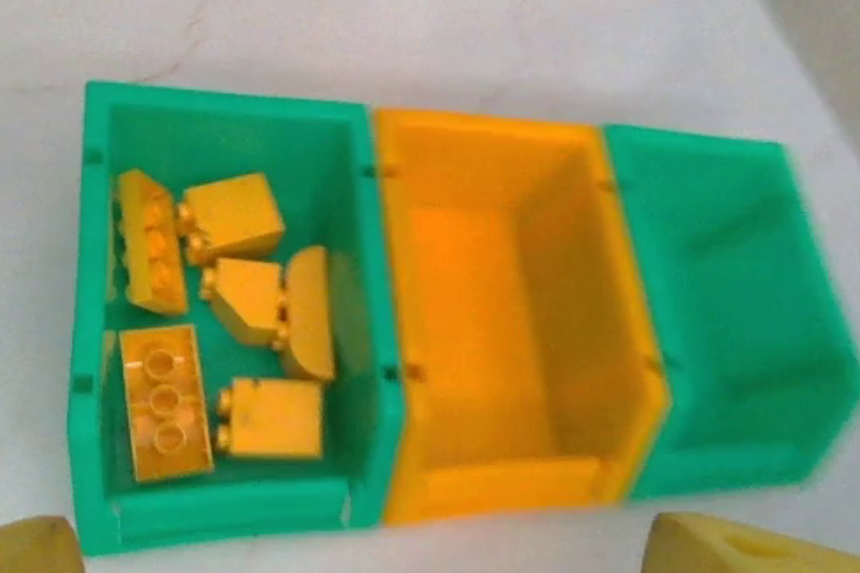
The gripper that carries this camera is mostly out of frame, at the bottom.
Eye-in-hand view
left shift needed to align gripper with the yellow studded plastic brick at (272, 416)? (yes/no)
Yes.
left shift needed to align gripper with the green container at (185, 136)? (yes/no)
Yes.
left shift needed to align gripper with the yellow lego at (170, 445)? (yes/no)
Yes.
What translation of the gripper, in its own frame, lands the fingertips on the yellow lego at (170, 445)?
Left by 7.8 cm; down by 11.1 cm; forward by 16.4 cm.
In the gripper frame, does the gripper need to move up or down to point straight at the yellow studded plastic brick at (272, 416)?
Down.
